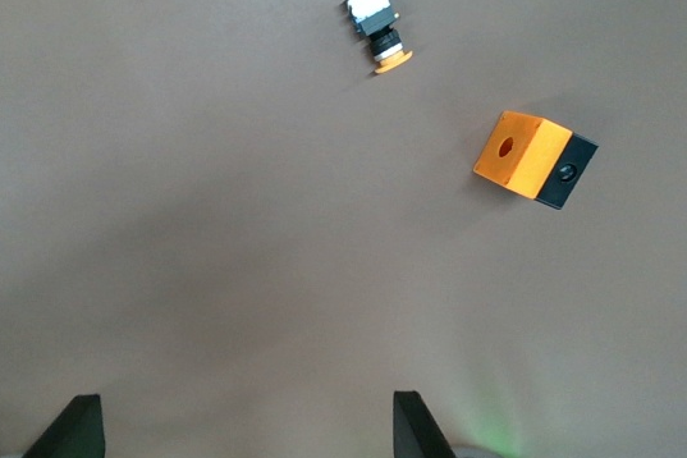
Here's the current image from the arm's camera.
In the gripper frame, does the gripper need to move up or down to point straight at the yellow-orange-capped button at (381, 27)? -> up
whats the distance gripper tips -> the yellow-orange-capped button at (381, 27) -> around 0.396 meters
